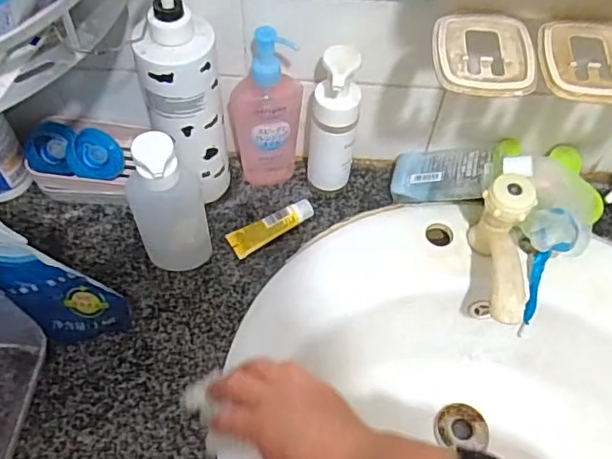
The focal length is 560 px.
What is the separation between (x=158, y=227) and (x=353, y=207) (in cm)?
22.4

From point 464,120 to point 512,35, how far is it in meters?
0.197

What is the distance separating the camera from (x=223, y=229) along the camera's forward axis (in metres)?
0.598

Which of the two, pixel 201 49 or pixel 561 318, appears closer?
pixel 201 49

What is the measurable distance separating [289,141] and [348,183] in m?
0.096

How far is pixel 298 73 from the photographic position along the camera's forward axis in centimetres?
54.7

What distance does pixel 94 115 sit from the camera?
608mm

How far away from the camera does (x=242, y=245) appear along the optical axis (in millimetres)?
579

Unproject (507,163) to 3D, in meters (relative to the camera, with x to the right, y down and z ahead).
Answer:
(0.206, -0.067, 0.565)

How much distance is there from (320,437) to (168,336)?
201 mm

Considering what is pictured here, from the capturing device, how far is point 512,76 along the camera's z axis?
15.28 inches

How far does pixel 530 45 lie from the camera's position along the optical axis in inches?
15.72

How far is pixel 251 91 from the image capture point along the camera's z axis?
20.99 inches

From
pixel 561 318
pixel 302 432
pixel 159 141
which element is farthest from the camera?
pixel 561 318

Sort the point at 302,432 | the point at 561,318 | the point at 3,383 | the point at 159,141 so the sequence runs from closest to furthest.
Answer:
the point at 302,432
the point at 159,141
the point at 3,383
the point at 561,318

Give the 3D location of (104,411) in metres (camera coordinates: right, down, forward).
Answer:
(-0.177, 0.160, 0.488)

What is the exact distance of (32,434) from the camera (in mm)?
474

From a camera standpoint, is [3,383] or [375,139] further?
[375,139]

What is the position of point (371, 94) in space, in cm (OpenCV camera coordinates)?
(6.8, -13.9, 57.3)

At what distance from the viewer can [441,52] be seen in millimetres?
392

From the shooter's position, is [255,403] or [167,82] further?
[167,82]

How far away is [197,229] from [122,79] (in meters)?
0.183

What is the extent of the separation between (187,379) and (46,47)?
0.990 feet
